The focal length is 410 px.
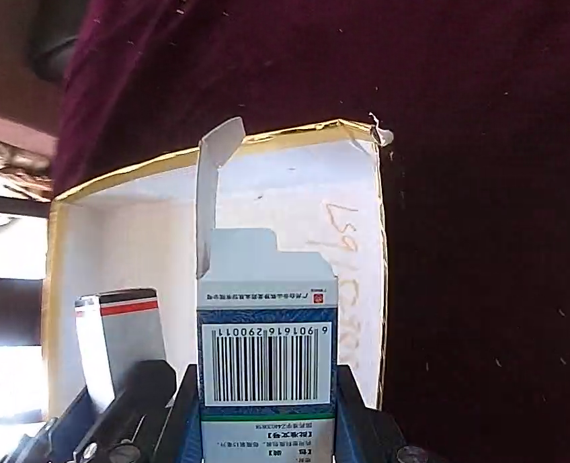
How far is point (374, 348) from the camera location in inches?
6.86

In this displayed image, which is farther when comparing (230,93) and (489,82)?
(230,93)

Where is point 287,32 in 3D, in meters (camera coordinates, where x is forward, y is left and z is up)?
(0.229, -0.002, 0.120)

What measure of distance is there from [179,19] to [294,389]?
0.28 metres

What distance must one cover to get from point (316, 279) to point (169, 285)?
0.15m

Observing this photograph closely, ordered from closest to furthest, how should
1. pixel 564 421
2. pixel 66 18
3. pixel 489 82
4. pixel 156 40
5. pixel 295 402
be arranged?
pixel 295 402
pixel 564 421
pixel 489 82
pixel 156 40
pixel 66 18

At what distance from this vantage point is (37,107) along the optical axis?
3.220ft

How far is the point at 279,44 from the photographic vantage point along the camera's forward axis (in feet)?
0.76

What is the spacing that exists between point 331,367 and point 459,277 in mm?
86

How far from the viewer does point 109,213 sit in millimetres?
272

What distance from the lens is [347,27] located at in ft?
0.68

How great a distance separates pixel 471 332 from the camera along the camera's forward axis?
155 millimetres

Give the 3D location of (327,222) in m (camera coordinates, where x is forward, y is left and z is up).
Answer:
(0.196, -0.020, 0.005)

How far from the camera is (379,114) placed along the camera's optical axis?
0.629 ft

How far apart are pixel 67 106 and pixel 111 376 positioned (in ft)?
0.99

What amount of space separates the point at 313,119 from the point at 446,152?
71mm

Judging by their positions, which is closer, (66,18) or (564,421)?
(564,421)

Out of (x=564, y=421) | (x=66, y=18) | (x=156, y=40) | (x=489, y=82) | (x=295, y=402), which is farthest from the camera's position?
(x=66, y=18)

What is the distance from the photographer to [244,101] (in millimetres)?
237

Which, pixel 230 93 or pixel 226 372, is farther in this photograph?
pixel 230 93

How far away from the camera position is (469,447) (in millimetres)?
145

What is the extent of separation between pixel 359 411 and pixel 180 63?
0.26 metres

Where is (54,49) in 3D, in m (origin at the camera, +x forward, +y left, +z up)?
(0.965, 0.637, 0.539)
